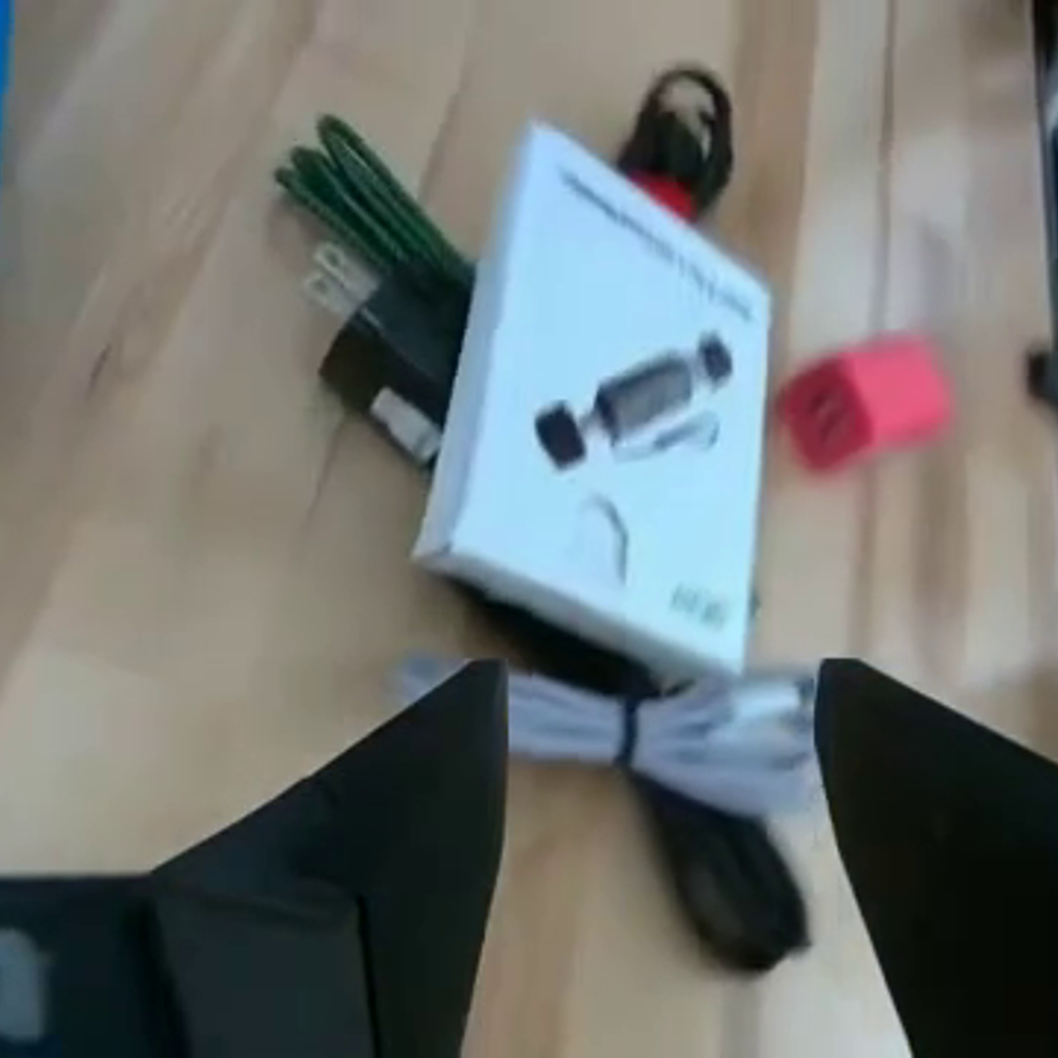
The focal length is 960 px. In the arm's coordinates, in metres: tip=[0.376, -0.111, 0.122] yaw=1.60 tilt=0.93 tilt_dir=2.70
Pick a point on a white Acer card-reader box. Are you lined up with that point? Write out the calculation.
White Acer card-reader box: at (595, 495)
Spot straight below the gripper: (339, 840)
Error right in the picture ≈ 0.034 m
Error up in the picture ≈ 0.070 m
Picture right, in the arm's axes = (cos(yaw), sin(yaw)) = (cos(1.60), sin(1.60)) = (-0.029, 1.000)
Picture up, in the arm's axes = (-sin(yaw), cos(yaw)) = (-1.000, -0.029)
Move = error right × picture right + error up × picture up = 0.034 × (-0.029, 1.000) + 0.070 × (-1.000, -0.029) = (-0.071, 0.032) m
Goal = tip + move = (0.376, -0.111) + (-0.071, 0.032) = (0.305, -0.079) m
Distance to move = √((-0.071)² + 0.032²) = 0.078 m
Lined up (within 0.02 m)? 0.078 ≥ 0.02, so no
